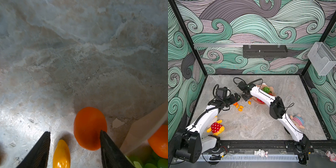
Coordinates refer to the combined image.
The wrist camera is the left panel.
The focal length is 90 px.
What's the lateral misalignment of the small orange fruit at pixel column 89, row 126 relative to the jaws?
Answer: 1.6 cm to the right
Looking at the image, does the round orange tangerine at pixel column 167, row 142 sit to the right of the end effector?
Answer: yep
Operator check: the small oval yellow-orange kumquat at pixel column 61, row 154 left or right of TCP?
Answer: left
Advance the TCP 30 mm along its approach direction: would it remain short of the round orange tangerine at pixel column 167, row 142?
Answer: nope
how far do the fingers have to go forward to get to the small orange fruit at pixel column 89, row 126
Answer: about 0.6 cm
